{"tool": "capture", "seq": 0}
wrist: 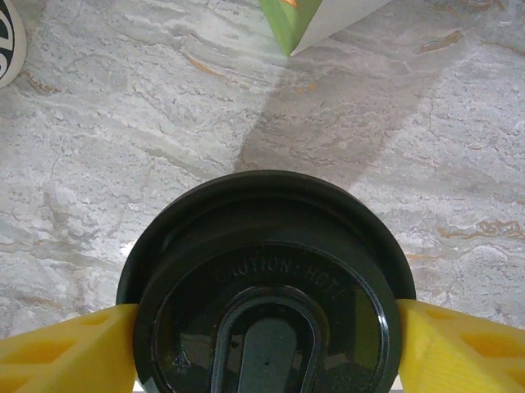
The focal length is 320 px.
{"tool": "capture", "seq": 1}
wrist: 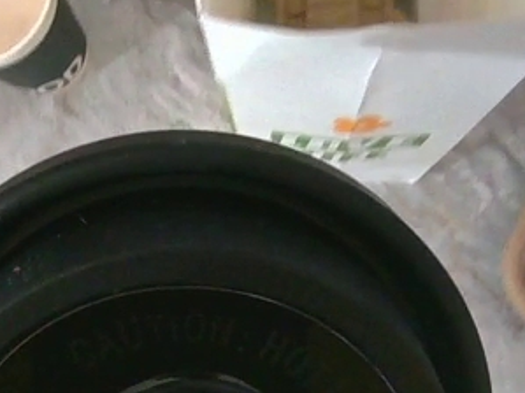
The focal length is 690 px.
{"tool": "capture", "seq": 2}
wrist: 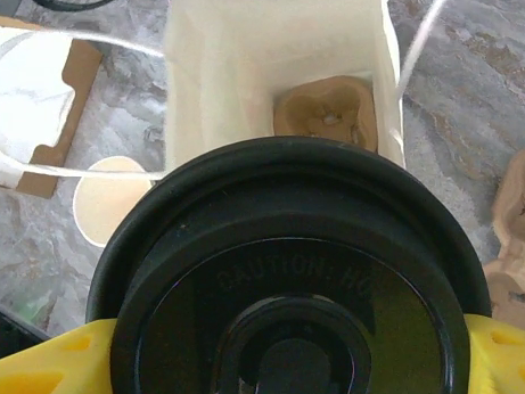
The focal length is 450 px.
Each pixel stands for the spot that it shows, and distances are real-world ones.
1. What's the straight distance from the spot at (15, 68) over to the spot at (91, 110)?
0.13 m
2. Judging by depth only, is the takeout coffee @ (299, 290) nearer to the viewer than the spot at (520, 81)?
Yes
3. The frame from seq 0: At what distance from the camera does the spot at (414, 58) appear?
0.18 m
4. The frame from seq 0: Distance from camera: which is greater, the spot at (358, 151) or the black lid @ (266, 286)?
The spot at (358, 151)
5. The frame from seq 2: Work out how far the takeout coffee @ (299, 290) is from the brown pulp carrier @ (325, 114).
0.41 m
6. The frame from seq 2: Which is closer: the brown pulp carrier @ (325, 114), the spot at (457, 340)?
The spot at (457, 340)
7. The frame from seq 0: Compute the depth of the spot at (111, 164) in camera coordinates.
0.19 m
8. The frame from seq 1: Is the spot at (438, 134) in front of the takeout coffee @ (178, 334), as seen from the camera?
No
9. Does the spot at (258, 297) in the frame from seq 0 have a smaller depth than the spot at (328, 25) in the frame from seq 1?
Yes
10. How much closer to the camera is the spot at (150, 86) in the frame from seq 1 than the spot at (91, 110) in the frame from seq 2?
0.11 m
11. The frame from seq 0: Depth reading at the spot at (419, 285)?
0.21 m
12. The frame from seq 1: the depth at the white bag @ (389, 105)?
0.28 m
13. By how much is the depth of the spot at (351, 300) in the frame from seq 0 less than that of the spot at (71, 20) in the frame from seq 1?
0.35 m
